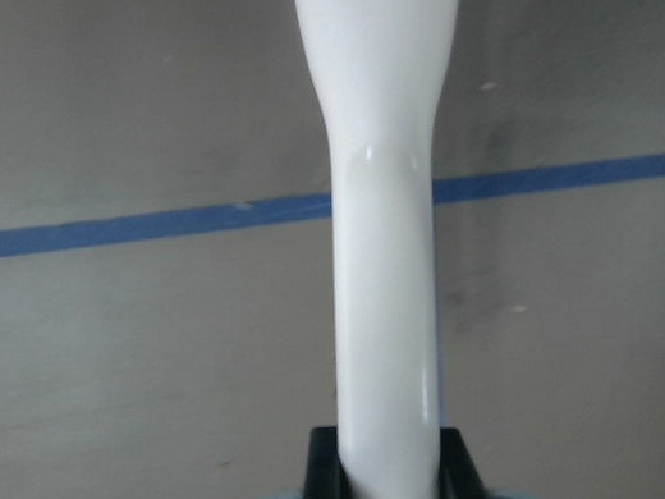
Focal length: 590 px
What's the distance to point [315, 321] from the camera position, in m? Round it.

Depth: 0.24 m.

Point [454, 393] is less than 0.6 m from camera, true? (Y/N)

Y

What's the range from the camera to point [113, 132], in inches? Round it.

It's 8 in away.

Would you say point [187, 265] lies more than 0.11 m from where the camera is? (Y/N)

Y

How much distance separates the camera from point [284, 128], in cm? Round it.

22 cm, roughly.

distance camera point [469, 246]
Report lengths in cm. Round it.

I'd estimate 24 cm.

